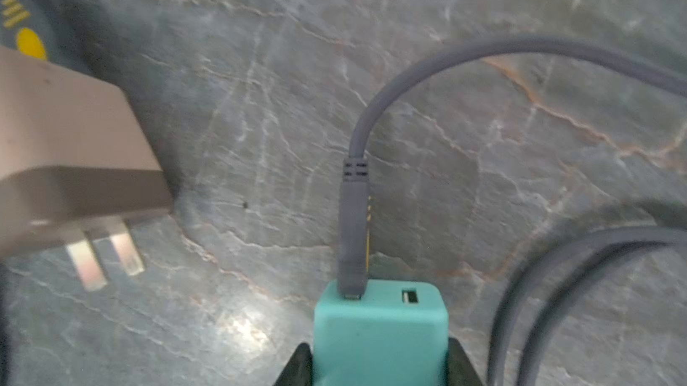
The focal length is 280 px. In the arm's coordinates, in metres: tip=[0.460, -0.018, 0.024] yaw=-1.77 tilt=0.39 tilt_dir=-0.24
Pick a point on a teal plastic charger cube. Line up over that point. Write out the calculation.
Teal plastic charger cube: at (381, 350)
Going straight down, the gripper lands at: (374, 361)
Gap right in the picture ≈ 0.002 m
Gap up in the picture ≈ 0.013 m
Picture right, in the arm's axes = (cos(yaw), sin(yaw)) = (cos(-1.77), sin(-1.77)) = (-0.198, -0.980)
Picture up, in the arm's axes = (-sin(yaw), cos(yaw)) = (0.980, -0.198)
Move = gap right * picture right + gap up * picture up = 0.002 * (-0.198, -0.980) + 0.013 * (0.980, -0.198) = (0.012, -0.005) m
New position = tip + move = (0.460, -0.018) + (0.012, -0.005) = (0.472, -0.023) m
Distance to move = sqrt(0.012^2 + (-0.005)^2) = 0.013 m
Lined up to begin with (within 0.02 m)? 0.013 < 0.02, so yes
